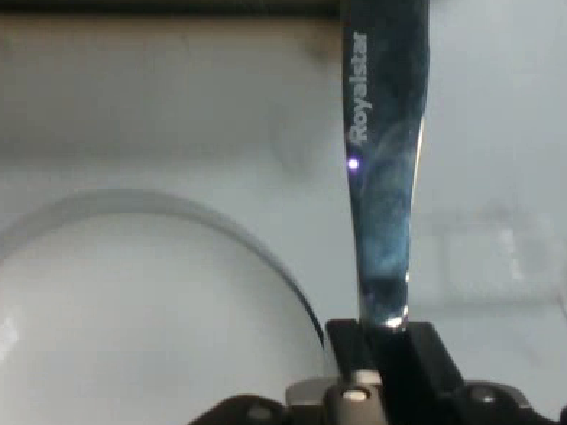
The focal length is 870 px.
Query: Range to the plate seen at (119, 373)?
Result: ~39.8 centimetres
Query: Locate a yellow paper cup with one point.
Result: yellow paper cup not visible
